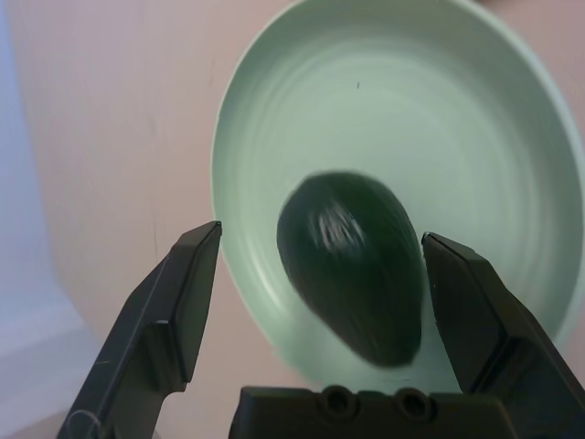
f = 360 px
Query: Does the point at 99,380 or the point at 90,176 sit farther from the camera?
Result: point at 90,176
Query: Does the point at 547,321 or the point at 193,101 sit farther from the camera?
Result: point at 193,101
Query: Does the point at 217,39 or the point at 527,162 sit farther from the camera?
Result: point at 217,39
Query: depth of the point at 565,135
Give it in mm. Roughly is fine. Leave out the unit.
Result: 111
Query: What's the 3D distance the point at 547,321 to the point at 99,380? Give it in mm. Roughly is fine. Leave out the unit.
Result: 137
